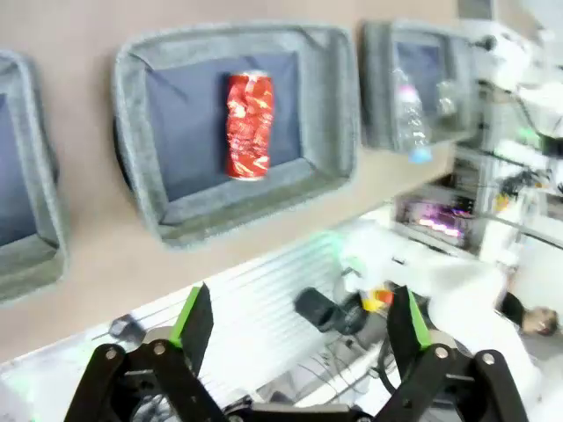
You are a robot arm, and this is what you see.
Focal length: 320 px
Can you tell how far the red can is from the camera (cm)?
About 35.6 cm.
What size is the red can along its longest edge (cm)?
About 12.6 cm.
